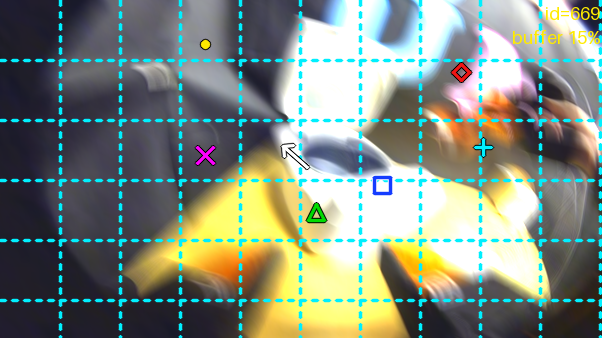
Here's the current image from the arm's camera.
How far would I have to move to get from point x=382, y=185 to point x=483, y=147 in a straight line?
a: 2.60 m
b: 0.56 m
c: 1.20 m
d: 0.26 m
b: 0.56 m
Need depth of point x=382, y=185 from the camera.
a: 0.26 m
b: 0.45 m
a: 0.26 m
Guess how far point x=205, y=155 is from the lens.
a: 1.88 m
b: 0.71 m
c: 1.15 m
b: 0.71 m
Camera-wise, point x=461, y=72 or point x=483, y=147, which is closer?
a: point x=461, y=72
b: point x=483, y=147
a: point x=461, y=72
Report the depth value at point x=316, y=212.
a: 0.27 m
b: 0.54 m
a: 0.27 m
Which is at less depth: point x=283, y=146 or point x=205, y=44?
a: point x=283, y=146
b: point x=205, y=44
a: point x=283, y=146
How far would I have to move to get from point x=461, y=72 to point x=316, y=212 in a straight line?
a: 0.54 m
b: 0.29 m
a: 0.54 m
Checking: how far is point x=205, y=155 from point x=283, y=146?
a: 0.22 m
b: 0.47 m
b: 0.47 m
